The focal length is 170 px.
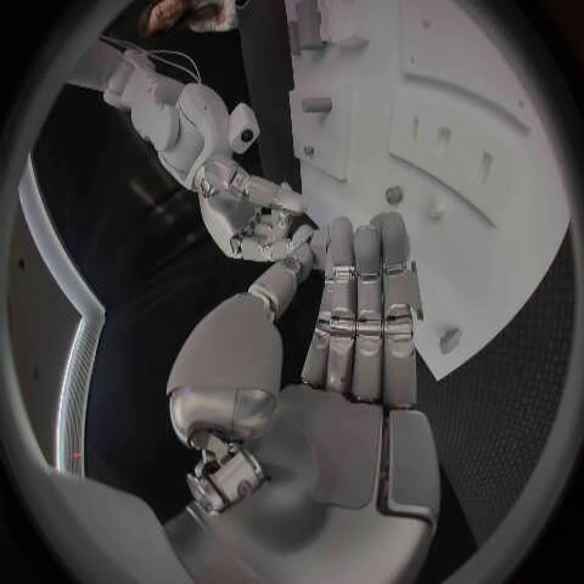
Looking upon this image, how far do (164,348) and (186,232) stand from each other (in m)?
0.736

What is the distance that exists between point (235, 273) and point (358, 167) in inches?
35.48

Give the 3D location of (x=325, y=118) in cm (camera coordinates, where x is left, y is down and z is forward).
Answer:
(-4.1, -18.6, 17.4)

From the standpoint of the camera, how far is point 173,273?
3.570ft

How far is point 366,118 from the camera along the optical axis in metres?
0.133

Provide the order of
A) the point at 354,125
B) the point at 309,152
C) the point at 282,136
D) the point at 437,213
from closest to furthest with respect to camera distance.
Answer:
the point at 437,213 → the point at 354,125 → the point at 309,152 → the point at 282,136

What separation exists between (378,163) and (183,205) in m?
1.276

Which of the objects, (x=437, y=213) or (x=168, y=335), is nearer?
(x=437, y=213)

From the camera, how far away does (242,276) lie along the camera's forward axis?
941mm

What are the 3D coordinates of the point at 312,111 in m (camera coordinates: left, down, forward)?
(-0.021, -0.173, 0.153)

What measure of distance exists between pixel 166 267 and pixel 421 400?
1.636 m

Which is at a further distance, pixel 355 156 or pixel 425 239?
pixel 355 156

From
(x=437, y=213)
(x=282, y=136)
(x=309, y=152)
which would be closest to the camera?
(x=437, y=213)

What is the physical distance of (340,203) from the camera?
0.815 ft

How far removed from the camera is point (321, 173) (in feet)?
0.847

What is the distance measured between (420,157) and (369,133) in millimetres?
68

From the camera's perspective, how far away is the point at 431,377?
0.178 metres

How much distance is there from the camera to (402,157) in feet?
0.384

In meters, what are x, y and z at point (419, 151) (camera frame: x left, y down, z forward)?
(-0.107, -0.097, 0.099)

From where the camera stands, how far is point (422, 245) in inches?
5.47

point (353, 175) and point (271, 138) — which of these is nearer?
point (353, 175)

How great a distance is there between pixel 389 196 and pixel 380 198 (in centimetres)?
3.3

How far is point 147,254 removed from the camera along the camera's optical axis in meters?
1.007
